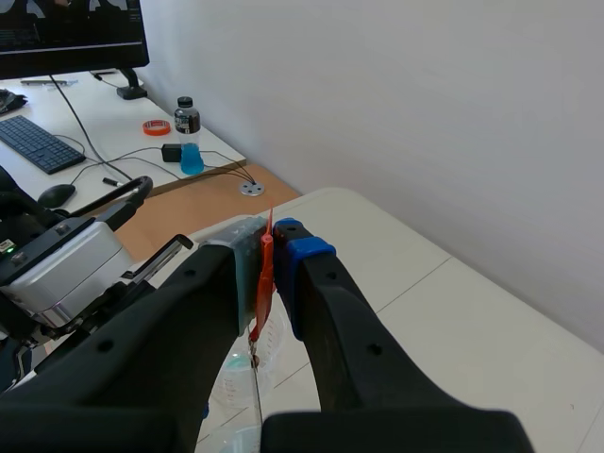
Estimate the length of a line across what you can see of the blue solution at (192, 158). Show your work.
Real size ≈ 9.7 cm
Endpoints: (192, 142), (192, 175)
Size in the image = 175 − 142 = 33 px
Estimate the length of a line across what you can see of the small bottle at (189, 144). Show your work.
Real size ≈ 23.3 cm
Endpoints: (186, 97), (191, 174)
Size in the image = √((191 − 186)² + (174 − 97)²) = 77 px
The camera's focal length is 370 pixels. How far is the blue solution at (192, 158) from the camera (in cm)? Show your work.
Depth = focal length × real size ÷ size in the image = 370 × 9.7 ÷ 33 = 108.8 cm
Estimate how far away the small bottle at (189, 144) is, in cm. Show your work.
Depth = focal length × real size ÷ size in the image = 370 × 23.3 ÷ 77 = 112.0 cm
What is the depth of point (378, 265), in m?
0.586
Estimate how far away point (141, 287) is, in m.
0.226
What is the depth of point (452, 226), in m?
0.755
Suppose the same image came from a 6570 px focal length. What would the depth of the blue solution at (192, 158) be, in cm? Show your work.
Depth = focal length × real size ÷ size in the image = 6570 × 9.7 ÷ 33 = 1931.2 cm
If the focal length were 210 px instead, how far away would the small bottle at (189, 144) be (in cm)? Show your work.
Depth = focal length × real size ÷ size in the image = 210 × 23.3 ÷ 77 = 63.5 cm
